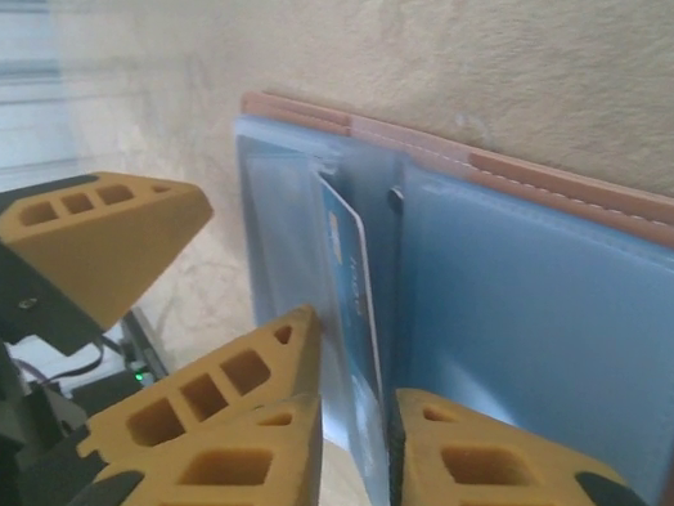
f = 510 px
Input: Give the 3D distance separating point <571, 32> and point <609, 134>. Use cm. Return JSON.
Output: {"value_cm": 1.7}
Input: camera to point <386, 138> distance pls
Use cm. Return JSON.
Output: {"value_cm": 12.0}
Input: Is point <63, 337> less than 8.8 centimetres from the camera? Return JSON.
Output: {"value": false}
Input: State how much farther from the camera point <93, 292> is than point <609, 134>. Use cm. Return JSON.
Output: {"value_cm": 10.3}
